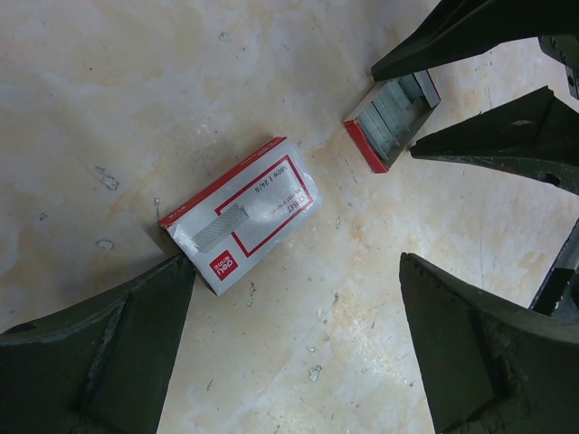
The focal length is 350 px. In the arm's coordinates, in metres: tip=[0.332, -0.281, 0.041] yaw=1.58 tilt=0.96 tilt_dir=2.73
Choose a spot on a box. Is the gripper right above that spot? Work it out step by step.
Box: pixel (233, 221)
Spot straight below the gripper: (266, 255)
Gap right in the image: about -0.023 m
Gap up in the image: about 0.017 m
Image right, in the arm's axes = (cos(yaw), sin(yaw)) = (cos(1.58), sin(1.58)) = (-0.009, 1.000)
Image up, in the arm's axes = (-sin(yaw), cos(yaw)) = (-1.000, -0.009)
Move = gap right * image right + gap up * image up = -0.023 * (-0.009, 1.000) + 0.017 * (-1.000, -0.009) = (-0.017, -0.023) m
New position = tip + move = (0.332, -0.281) + (-0.017, -0.023) = (0.315, -0.304) m
Length of the move = sqrt((-0.017)^2 + (-0.023)^2) = 0.029 m
Lined up (within 0.02 m)? 0.029 >= 0.02, so no
